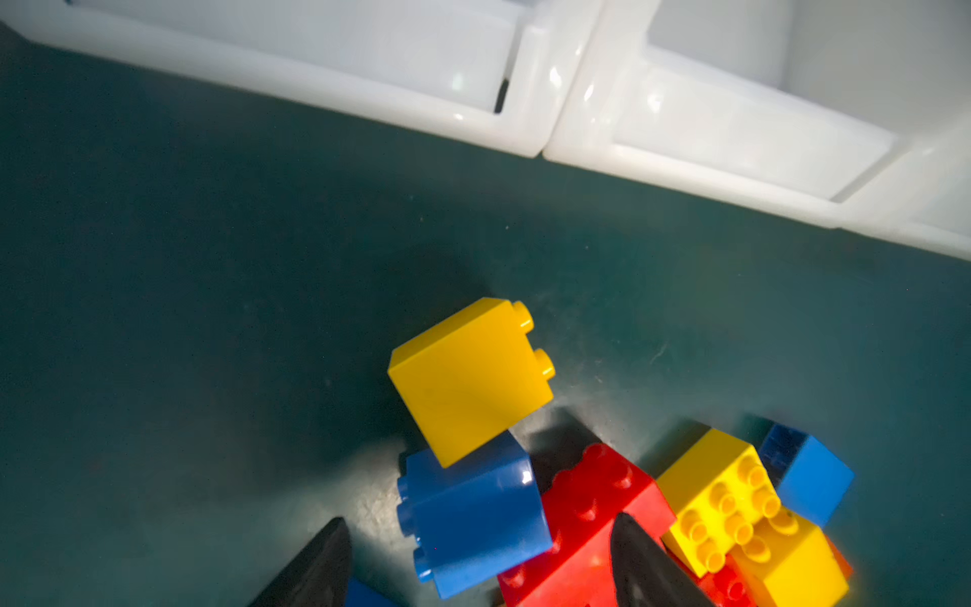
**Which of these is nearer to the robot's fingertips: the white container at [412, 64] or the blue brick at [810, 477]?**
closer: the white container

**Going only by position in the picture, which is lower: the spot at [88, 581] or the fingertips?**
In the picture, the spot at [88, 581] appears lower than the fingertips.

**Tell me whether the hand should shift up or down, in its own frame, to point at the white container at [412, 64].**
For pointing at the white container at [412, 64], the required vertical shift in the end effector's frame is up.

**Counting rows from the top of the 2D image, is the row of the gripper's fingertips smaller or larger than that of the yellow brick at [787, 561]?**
The row number is smaller for the gripper's fingertips.

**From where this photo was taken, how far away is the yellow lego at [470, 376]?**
The yellow lego at [470, 376] sits about 9.9 cm away.

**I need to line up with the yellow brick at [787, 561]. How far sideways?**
12.5 cm to the right, approximately.

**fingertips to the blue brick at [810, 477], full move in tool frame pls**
The hand-frame displacement from the fingertips to the blue brick at [810, 477] is 15.4 cm to the right, 4.6 cm down and 4.6 cm forward.

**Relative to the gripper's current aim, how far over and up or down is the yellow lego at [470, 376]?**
Translate 0.3 cm to the left and 2.8 cm up.

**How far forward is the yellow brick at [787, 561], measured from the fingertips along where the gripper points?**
Roughly 1.8 cm ahead of the tips.

